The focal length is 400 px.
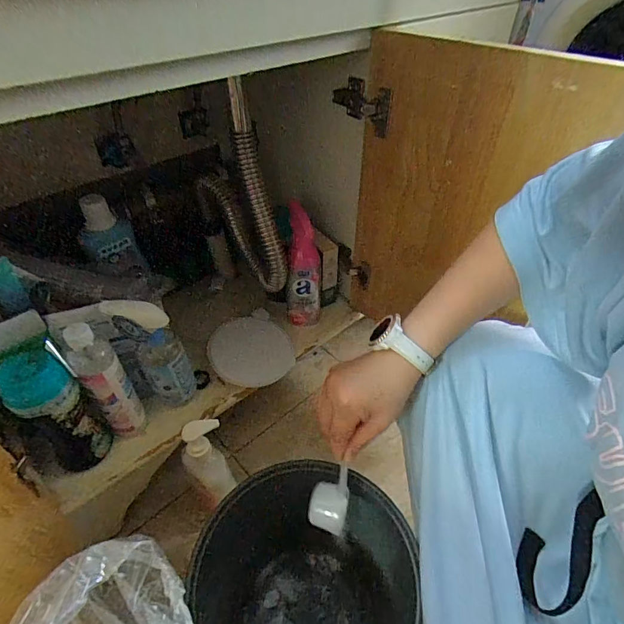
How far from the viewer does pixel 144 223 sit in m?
0.738

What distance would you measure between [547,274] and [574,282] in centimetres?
3.4

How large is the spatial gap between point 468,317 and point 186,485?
0.548 metres

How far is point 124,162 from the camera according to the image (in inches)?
26.53

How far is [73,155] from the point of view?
0.637 metres

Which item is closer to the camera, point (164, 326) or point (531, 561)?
point (531, 561)

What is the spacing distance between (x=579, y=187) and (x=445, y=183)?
250 millimetres

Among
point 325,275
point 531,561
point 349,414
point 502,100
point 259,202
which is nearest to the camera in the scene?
point 349,414

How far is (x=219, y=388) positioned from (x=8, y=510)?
325 millimetres

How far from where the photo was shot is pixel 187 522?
653 millimetres

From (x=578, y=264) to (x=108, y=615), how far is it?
36.4 cm

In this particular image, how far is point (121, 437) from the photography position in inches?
23.61

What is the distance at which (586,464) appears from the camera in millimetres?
380

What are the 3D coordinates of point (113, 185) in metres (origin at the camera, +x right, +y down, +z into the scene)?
(-0.342, -0.218, 0.689)

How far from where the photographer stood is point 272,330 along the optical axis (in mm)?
761

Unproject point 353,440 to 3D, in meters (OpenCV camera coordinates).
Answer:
(0.038, 0.117, 0.365)

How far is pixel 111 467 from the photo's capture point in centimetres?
58.7

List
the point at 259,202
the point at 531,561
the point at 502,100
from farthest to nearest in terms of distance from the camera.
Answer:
the point at 259,202 → the point at 502,100 → the point at 531,561

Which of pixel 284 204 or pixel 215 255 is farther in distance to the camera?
pixel 215 255

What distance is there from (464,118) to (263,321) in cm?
46.1

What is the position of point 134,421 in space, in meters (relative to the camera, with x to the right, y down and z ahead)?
(-0.259, 0.159, 0.581)

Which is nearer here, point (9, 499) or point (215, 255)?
point (9, 499)

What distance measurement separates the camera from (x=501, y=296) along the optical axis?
1.228ft
